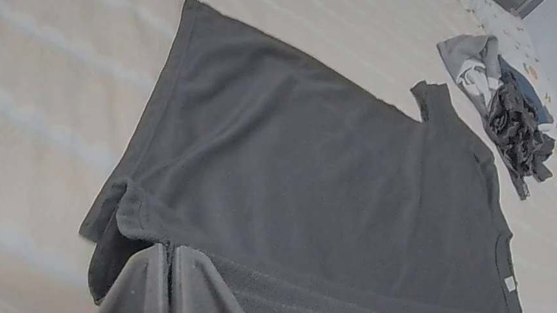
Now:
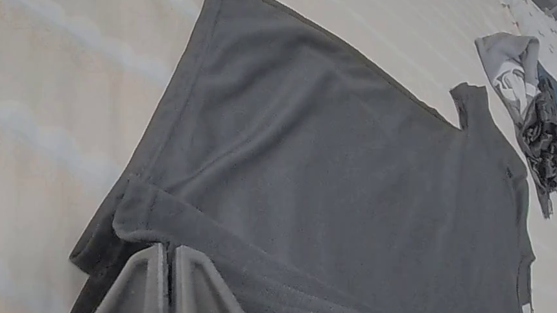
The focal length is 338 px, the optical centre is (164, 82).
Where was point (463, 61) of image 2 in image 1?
[423, 62]
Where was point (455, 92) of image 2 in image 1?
[415, 90]
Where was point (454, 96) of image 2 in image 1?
[415, 93]
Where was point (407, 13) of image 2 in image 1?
[366, 24]
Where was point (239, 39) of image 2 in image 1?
[210, 53]
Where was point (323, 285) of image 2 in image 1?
[297, 250]
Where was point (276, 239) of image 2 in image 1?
[251, 211]
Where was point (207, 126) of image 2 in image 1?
[186, 122]
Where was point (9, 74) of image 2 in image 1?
[24, 86]
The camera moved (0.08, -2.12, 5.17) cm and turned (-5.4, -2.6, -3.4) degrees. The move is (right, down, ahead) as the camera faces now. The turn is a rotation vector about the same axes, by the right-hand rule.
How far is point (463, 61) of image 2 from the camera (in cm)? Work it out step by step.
In image 1: (423, 62)
Lens distortion: too large to triangulate
Depth by eye: about 48.9 cm
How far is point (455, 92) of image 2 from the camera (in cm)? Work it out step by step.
In image 1: (415, 90)
Lens distortion: too large to triangulate
Depth by eye: about 40.3 cm
